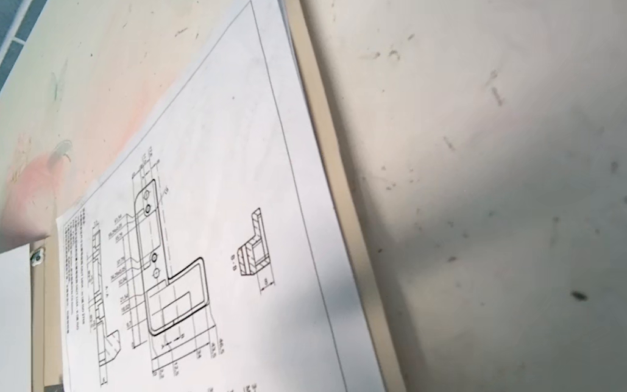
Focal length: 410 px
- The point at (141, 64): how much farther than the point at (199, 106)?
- 57 millimeters
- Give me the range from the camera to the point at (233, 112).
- 170 millimeters
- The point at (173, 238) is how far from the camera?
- 180 millimeters
